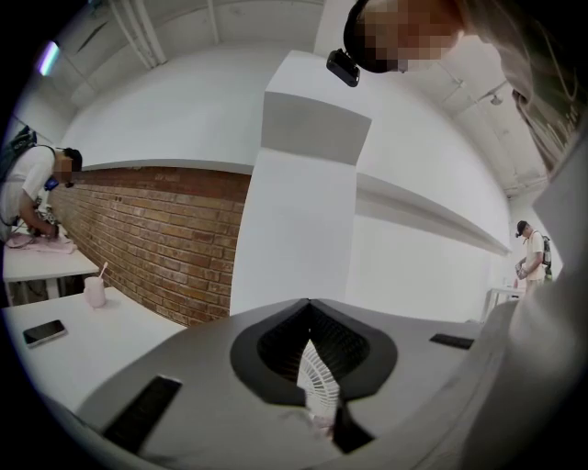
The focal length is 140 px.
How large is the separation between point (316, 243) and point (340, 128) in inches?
17.08

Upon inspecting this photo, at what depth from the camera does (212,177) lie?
619 mm

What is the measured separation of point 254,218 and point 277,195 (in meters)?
0.113

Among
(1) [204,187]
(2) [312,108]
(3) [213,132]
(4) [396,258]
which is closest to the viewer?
(2) [312,108]

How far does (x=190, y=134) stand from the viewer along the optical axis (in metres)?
0.486

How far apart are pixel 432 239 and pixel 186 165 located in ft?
5.248

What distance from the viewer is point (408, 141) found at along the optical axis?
65.7cm

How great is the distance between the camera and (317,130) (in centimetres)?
44.1

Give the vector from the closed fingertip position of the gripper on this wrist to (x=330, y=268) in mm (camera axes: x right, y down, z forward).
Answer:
(85, 81, 365)

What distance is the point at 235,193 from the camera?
0.634 meters

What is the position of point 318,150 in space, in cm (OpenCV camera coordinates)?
(5.5, -31.2, 49.2)

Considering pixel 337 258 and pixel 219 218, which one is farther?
pixel 219 218

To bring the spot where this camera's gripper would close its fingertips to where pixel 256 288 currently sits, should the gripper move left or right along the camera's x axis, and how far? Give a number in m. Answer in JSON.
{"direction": "left", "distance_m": 0.166}

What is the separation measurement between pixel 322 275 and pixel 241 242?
30.2 cm

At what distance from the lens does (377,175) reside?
0.576 metres

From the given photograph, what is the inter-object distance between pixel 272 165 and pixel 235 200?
11.04 inches

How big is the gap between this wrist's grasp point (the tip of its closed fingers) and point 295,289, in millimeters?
373

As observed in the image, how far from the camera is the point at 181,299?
53.7cm

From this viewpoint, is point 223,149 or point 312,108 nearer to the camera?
point 312,108

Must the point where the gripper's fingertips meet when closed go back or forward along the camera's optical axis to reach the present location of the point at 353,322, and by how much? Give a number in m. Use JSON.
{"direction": "back", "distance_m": 0.048}

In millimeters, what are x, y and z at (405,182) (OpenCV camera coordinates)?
(529, -252, 607)

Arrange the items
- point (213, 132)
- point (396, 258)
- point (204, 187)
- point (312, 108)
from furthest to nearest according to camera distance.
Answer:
point (396, 258) → point (204, 187) → point (213, 132) → point (312, 108)

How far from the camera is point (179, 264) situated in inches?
21.90

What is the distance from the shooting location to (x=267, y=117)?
0.405 metres

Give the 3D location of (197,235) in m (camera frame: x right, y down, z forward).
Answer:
(-0.529, 0.024, 0.588)

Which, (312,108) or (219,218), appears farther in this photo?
(219,218)

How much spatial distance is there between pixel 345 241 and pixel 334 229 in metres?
0.063
